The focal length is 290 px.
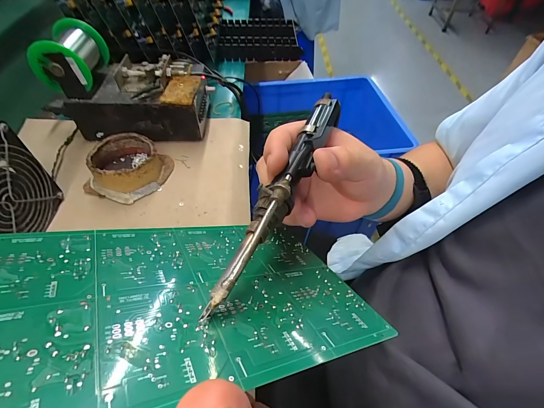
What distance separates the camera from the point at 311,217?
0.714 feet

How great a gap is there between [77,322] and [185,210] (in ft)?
0.820

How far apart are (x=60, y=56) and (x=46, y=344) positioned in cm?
38.3

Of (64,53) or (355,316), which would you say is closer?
(355,316)

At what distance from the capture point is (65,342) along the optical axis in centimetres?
11.8

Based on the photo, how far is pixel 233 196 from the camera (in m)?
0.396

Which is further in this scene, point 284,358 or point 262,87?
point 262,87

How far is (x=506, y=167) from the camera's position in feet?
0.724

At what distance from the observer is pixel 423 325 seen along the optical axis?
0.840 ft

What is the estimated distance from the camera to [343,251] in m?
0.523

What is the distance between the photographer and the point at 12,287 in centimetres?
13.7

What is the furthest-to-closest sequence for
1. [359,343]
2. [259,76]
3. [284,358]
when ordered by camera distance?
[259,76] > [359,343] > [284,358]

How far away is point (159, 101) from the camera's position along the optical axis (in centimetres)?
39.8

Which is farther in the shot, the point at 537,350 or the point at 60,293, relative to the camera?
the point at 537,350

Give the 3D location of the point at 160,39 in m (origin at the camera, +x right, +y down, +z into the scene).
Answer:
(-0.219, -0.323, 0.570)

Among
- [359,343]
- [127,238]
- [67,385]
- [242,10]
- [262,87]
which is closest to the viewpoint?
[67,385]

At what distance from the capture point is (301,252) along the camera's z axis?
23.0 cm

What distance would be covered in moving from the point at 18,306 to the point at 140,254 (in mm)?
62

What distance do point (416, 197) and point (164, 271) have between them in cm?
27.6

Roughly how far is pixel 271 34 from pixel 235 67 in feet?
0.368

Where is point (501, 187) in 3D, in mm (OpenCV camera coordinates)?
(173, -12, 220)

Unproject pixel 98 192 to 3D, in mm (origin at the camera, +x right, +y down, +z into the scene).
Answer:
(-228, -15, 383)

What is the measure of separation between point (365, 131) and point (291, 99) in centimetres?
34.8
